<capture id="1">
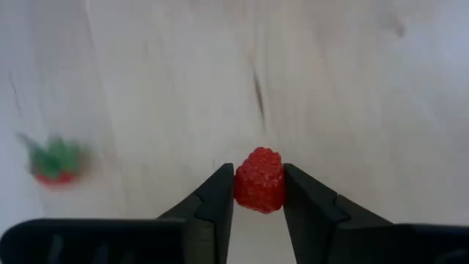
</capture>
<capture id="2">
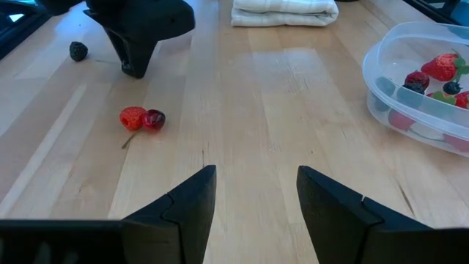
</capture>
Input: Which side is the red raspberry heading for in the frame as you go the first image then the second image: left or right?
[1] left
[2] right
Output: 1
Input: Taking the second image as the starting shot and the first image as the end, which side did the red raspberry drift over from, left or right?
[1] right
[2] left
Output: 2
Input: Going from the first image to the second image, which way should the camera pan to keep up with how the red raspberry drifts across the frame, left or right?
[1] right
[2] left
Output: 2
